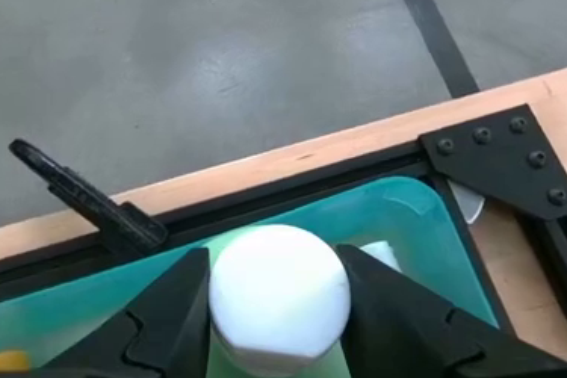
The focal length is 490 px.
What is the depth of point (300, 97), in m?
1.203
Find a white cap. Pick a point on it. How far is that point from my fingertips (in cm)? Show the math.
Where the fingertips would meet: pixel (279, 263), depth ≈ 10.9 cm
White cap: pixel (277, 278), depth ≈ 9.5 cm
Ahead = object depth − fingertip depth = 9.5 − 10.9 = -1.4 cm
Right of the fingertips ≈ -0.2 cm
Down from the fingertips ≈ 0.1 cm
Straight-line distance = √(ahead² + right² + down²) = √((-1.4)² + (-0.2)² + 0.1²) = 1.4 cm
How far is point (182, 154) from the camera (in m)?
1.167
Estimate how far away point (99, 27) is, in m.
1.288
